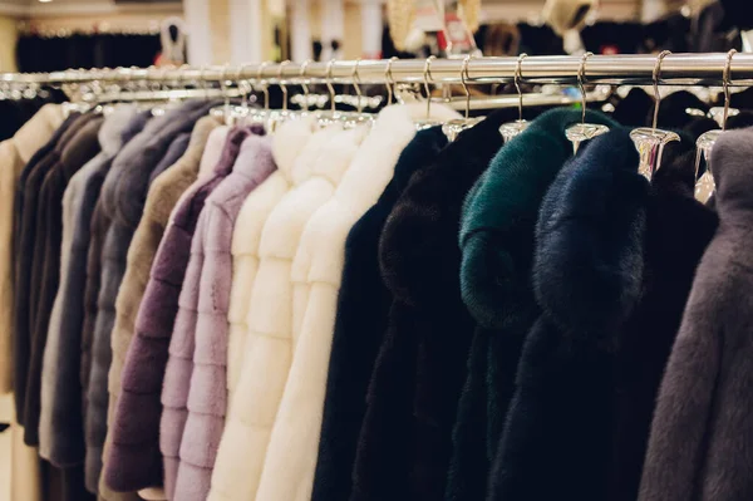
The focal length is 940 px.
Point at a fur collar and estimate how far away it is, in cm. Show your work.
Location: (511, 216)
Opposite edges: (473, 317), (551, 111)
Size in the image = sqrt((551 - 473)**2 + (317 - 111)**2) = 220 px
Real size ~ 30.0 cm
Depth = focal length * real size / size in the image = 940 * 30.0 / 220 = 128.2 cm
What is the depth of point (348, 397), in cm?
153.0
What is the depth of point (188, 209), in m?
1.790
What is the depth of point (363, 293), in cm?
150.8
